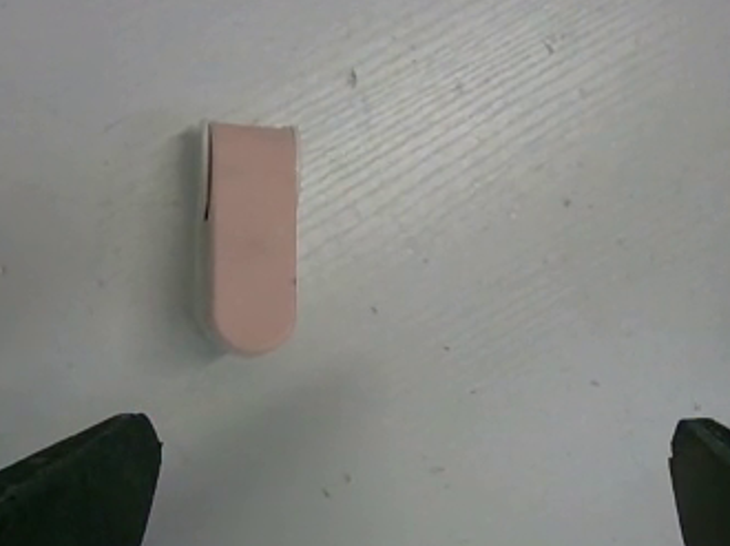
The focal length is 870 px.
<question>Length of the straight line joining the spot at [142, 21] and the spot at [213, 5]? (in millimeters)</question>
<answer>Best guess: 21 mm.</answer>
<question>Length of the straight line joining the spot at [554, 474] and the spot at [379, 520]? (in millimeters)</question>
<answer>Best guess: 63 mm.</answer>
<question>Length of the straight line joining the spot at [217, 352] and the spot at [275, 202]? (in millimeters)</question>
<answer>Best guess: 57 mm.</answer>
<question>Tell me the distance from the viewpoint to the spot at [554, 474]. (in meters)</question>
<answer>0.292 m, roughly.</answer>
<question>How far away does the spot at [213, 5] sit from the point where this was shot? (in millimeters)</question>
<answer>Roughly 261 mm from the viewpoint.</answer>
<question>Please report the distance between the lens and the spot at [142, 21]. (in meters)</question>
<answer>Its depth is about 0.257 m.</answer>
